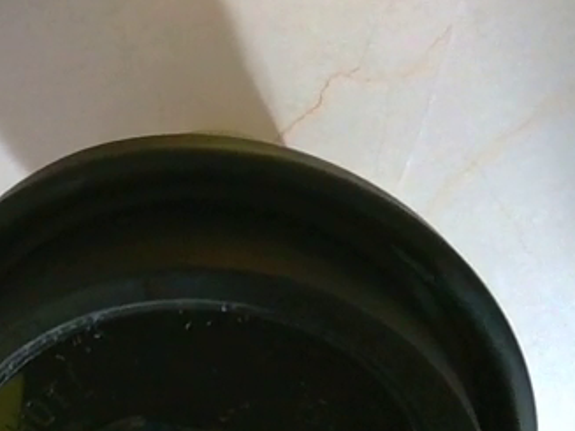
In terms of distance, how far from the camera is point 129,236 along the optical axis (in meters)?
0.08

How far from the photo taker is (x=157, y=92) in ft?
0.60

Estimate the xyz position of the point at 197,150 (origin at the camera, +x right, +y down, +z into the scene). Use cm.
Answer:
(-1.1, -0.8, 8.3)

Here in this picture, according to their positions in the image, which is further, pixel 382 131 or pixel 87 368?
pixel 382 131

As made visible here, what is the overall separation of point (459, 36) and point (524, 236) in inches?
2.30

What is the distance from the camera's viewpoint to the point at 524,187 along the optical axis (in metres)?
0.20

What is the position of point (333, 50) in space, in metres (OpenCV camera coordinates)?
(0.011, -0.043, 0.185)

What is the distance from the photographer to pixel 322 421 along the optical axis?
0.265ft

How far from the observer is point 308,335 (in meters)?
0.08

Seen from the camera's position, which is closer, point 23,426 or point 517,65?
point 23,426

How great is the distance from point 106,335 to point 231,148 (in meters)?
0.03

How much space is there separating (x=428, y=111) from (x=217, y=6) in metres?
0.06

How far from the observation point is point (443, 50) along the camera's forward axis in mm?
188

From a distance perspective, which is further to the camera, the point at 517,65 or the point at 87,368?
the point at 517,65

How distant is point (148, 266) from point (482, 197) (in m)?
0.14

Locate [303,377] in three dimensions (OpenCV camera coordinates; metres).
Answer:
(0.002, 0.019, 0.079)

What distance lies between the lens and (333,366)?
0.259 feet

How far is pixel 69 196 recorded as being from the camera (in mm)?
82

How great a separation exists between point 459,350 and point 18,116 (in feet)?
0.45

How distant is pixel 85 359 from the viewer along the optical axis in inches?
2.99

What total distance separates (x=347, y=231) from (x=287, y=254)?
0.01 meters
